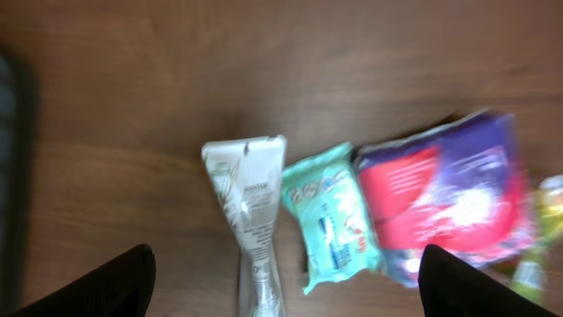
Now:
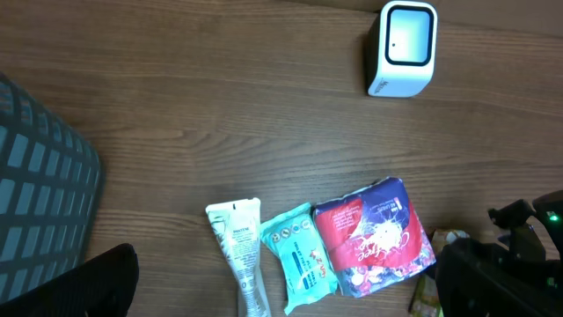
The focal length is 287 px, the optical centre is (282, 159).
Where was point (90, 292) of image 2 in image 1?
on the gripper
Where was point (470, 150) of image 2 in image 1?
out of view
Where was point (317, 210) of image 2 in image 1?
[364, 160]
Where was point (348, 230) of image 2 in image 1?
[410, 195]
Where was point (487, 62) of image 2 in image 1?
out of view
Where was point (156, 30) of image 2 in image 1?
out of view
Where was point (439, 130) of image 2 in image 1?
out of view
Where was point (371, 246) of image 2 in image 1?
[442, 221]
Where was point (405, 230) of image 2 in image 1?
[500, 199]
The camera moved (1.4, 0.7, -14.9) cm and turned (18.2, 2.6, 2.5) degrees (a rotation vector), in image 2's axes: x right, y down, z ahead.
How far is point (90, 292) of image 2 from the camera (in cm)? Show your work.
In image 1: it moves with the camera, so can't triangulate
Depth ≈ 7.2 cm
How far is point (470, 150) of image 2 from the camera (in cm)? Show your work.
In image 1: out of view, so can't triangulate
Depth ≈ 47.4 cm
